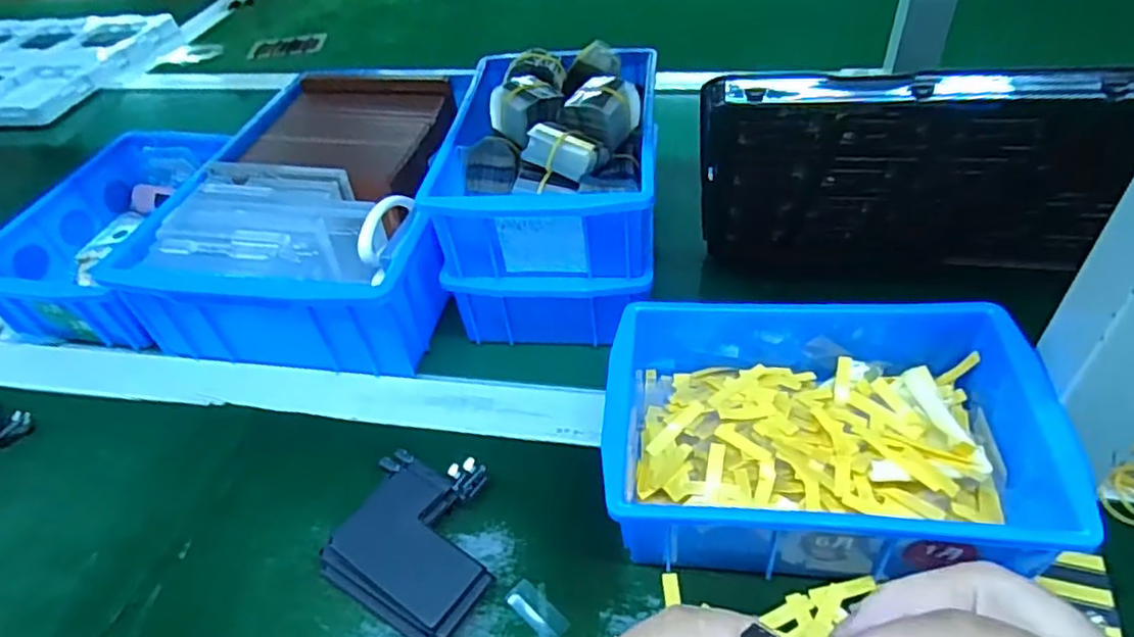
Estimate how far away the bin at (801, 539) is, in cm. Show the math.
Endpoints: (600, 450), (1087, 453)
Physical span ≈ 25.1 cm
Apparent span = sqrt((1087 - 600)^2 + (453 - 450)^2) = 487 px
Focal length ≈ 680 px
Distance from the camera = focal length * physical span / apparent span = 680 * 25.1 / 487 = 35.0 cm
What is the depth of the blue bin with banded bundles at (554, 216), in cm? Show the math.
Endpoints: (513, 55), (513, 279)
Physical span ≈ 14.9 cm
Apparent span = 279 - 55 = 224 px
Distance from the camera = focal length * physical span / apparent span = 680 * 14.9 / 224 = 45.2 cm
